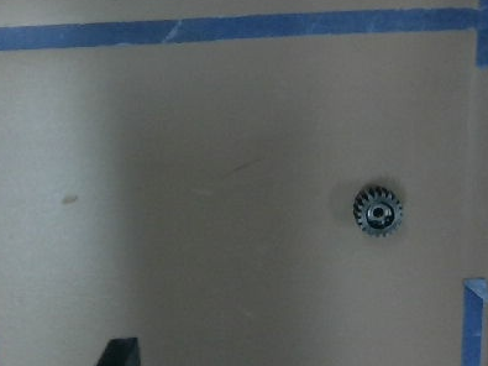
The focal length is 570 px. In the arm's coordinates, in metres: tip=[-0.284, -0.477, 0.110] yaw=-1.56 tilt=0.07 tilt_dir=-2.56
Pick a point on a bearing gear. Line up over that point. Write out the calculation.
Bearing gear: at (377, 207)
Spot straight below the gripper: (285, 223)
Gap right in the picture ≈ 0.042 m
Gap up in the picture ≈ 0.009 m
Picture right, in the arm's axes = (cos(yaw), sin(yaw)) = (cos(-1.56), sin(-1.56)) = (0.011, -1.000)
Picture up, in the arm's axes = (-sin(yaw), cos(yaw)) = (1.000, 0.011)
Move = gap right × picture right + gap up × picture up = 0.042 × (0.011, -1.000) + 0.009 × (1.000, 0.011) = (0.009, -0.042) m
New position = tip + move = (-0.284, -0.477) + (0.009, -0.042) = (-0.275, -0.519) m
Distance to move = √(0.009² + (-0.042)²) = 0.043 m
Lined up before moving (within 0.02 m)? 0.043 ≥ 0.02, so no
